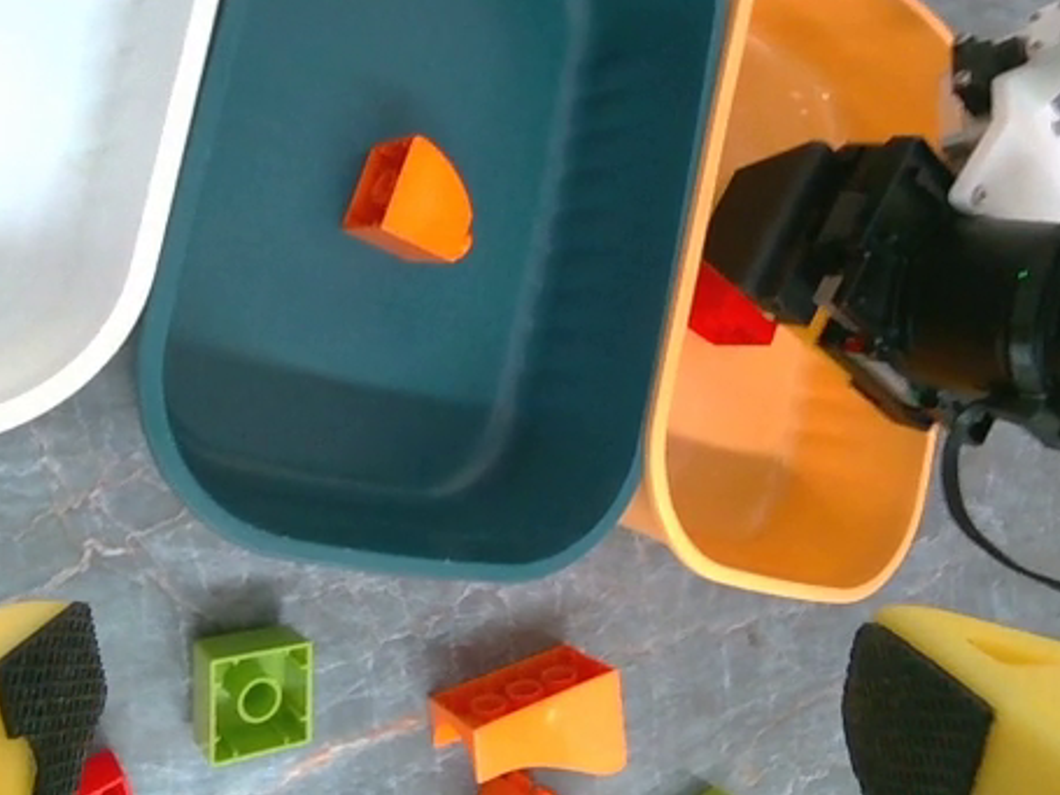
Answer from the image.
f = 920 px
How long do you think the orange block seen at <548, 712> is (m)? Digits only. 0.069
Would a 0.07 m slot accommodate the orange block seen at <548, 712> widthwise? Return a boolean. true
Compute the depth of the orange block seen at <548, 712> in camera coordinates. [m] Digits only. 0.320
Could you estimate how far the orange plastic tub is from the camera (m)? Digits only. 0.419
